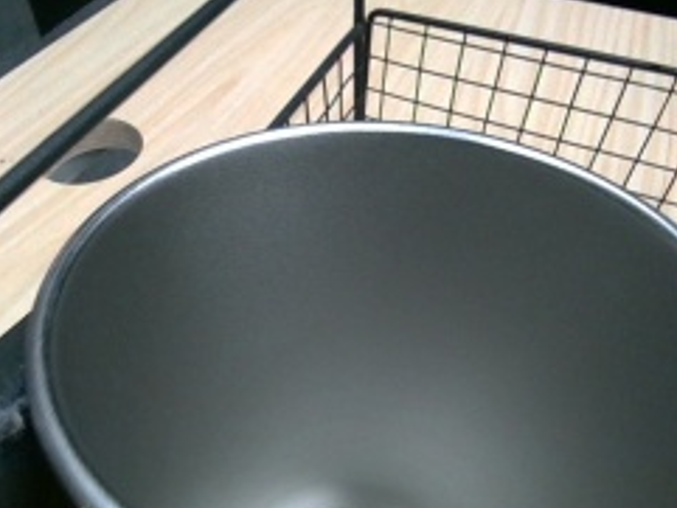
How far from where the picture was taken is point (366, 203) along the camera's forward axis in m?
0.099

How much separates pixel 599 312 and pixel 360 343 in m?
0.039

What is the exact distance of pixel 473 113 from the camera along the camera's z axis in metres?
0.306

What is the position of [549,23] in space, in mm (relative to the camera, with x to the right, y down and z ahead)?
(125, -136, 369)

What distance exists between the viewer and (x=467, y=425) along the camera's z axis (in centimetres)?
10.4

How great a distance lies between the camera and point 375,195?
0.324ft

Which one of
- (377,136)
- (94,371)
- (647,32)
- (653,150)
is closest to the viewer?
(94,371)

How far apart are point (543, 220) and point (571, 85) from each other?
0.265 metres

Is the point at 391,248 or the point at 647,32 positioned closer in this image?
the point at 391,248

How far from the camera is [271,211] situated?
0.319 feet

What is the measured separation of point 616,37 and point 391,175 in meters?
0.321

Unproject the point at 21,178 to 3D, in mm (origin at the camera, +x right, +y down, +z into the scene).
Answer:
(-48, -12, 92)

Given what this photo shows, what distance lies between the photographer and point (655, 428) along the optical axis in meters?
0.076

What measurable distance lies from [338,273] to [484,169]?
0.096ft

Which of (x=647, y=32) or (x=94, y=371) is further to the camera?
(x=647, y=32)

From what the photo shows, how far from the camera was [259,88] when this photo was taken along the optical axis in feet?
1.053

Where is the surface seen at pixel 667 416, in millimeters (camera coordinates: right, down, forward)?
(40, 20, 74)

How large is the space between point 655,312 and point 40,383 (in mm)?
74

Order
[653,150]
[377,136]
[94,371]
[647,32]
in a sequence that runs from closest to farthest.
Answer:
1. [94,371]
2. [377,136]
3. [653,150]
4. [647,32]

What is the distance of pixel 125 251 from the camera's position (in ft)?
0.265

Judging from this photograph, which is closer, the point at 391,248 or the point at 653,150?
the point at 391,248

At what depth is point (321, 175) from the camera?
0.097 m
